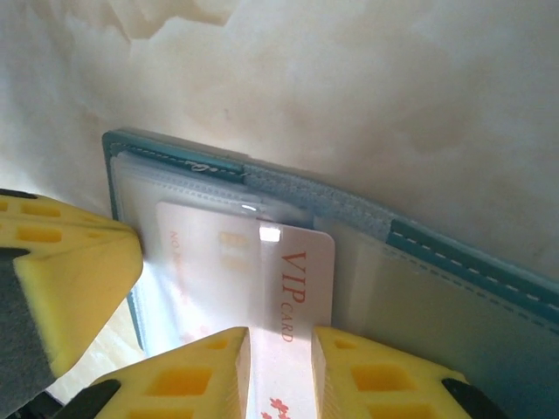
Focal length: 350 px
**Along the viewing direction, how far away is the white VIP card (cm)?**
10.2

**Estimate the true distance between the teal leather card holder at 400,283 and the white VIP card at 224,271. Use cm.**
5.0

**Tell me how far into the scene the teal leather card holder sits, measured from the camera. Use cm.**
8.1

